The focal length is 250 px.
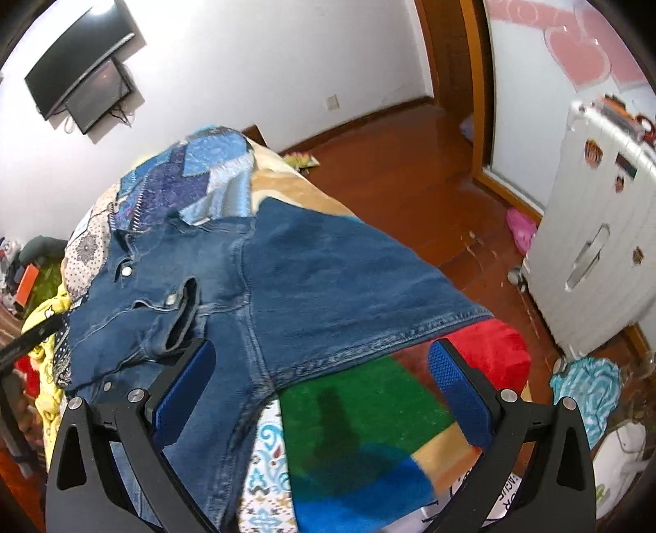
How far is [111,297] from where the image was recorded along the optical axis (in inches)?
13.22

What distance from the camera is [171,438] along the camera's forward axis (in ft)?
0.204

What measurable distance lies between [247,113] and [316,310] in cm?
152.9

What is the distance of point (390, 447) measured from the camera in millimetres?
136

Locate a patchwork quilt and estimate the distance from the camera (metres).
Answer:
[369,431], 0.147 metres

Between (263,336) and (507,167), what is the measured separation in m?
1.086

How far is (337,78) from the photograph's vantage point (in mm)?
1307

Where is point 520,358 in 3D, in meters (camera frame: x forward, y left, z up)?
(0.175, -0.191, -0.082)

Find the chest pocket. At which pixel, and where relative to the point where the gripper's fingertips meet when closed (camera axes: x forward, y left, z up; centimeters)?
(181, 316), offset (12.6, 15.9, -1.3)

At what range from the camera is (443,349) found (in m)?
0.096

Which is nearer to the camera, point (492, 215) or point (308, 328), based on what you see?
point (308, 328)

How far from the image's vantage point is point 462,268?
774 millimetres

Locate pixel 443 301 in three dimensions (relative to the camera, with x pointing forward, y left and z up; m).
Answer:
(0.222, -0.119, -0.027)

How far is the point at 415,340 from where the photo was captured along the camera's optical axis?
186 millimetres

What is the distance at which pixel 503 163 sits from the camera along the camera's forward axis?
30.11 inches

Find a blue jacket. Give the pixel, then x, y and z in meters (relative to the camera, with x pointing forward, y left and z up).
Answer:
(254, 287), at (0.238, 0.062, -0.014)

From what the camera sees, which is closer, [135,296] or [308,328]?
[308,328]

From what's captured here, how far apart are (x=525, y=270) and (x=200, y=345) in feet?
2.734

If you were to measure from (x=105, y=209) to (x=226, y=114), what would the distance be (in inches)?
39.05

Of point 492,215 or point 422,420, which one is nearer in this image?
point 422,420
